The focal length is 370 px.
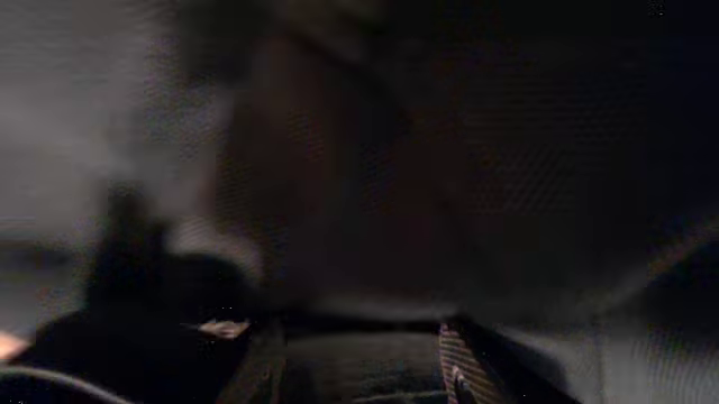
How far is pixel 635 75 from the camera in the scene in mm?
66

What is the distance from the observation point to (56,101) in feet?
0.236

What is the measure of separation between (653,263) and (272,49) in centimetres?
9.6

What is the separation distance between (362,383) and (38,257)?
0.091 metres

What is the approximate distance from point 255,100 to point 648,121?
77mm

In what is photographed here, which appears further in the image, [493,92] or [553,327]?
[553,327]

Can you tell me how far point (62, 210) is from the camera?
8.4 cm

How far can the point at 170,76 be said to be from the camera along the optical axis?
0.070 metres

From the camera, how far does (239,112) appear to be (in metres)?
0.073

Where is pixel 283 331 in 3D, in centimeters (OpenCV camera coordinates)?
(-2.1, 3.4, 9.5)

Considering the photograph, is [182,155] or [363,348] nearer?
[182,155]

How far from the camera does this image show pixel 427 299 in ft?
0.296

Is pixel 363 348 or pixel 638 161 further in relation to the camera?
pixel 363 348

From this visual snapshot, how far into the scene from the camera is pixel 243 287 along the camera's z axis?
0.298 ft

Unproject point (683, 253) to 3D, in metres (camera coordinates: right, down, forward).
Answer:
(0.073, 0.011, 0.082)

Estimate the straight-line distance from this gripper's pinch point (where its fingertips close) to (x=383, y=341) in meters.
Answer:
0.008

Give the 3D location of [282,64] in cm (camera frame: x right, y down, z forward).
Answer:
(-1.5, -2.6, 6.8)

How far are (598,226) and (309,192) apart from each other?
64 millimetres

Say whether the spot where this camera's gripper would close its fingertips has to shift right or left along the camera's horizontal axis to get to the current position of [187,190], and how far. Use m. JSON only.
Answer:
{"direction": "left", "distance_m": 0.038}

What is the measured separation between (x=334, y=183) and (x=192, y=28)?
3.9 centimetres

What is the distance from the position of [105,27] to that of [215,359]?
6.4 centimetres

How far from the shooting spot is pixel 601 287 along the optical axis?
87 mm

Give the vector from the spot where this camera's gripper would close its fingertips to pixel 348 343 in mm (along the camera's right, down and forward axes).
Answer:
(-3, 4, 3)

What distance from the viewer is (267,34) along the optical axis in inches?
2.58
